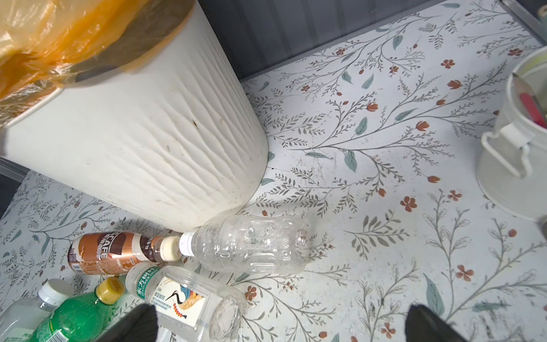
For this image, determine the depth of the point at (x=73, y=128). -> 199 millimeters
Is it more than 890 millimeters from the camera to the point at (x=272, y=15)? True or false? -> false
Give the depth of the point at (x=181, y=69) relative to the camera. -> 231 millimeters
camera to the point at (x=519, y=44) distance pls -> 327 millimeters
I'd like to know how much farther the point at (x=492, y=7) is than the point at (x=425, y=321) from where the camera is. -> 293 millimeters
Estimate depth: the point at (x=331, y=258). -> 289 millimeters
